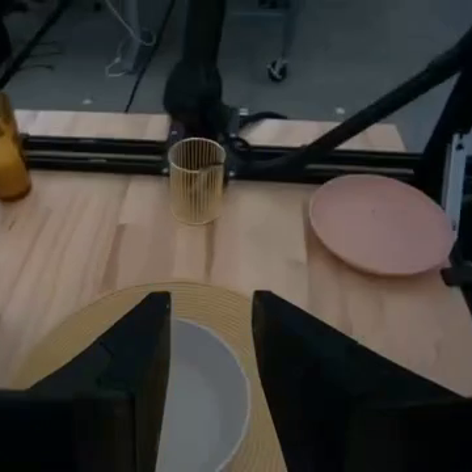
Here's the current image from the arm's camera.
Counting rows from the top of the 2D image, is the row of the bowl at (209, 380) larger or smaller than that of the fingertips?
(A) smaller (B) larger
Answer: (B) larger
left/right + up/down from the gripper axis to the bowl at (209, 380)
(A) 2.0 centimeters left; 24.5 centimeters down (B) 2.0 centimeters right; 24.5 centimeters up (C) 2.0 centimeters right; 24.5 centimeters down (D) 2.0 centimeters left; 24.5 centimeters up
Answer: (C) 2.0 centimeters right; 24.5 centimeters down
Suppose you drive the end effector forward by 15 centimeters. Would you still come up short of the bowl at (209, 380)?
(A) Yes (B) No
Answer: (A) Yes
